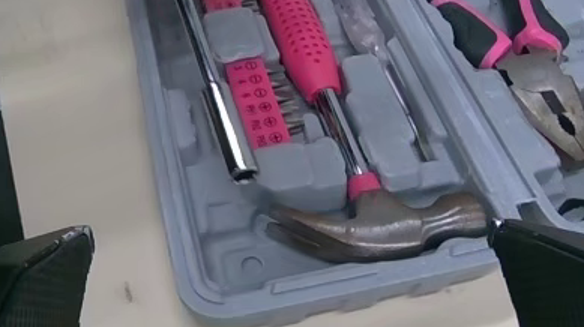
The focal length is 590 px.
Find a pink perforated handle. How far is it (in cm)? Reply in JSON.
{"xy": [308, 56], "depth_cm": 24.7}
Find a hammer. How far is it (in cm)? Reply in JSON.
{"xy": [380, 230], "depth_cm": 20.3}
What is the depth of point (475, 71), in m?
0.247
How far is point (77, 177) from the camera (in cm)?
23.7
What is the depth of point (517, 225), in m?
0.091
